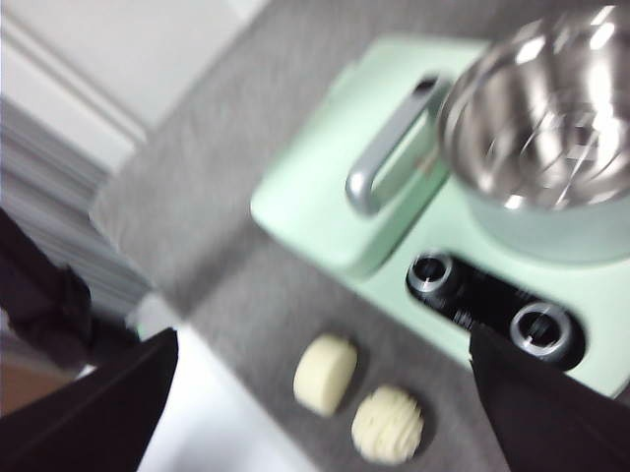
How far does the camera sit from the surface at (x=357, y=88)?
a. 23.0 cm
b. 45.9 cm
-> b.
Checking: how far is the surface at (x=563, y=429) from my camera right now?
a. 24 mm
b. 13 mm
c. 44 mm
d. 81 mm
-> d.
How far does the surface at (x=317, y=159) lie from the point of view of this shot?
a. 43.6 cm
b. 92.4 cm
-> a.
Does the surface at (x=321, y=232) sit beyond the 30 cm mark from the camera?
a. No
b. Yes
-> b.
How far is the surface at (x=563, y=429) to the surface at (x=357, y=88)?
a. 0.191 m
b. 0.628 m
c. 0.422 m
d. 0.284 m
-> c.
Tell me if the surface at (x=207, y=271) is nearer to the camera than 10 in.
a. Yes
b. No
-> b.
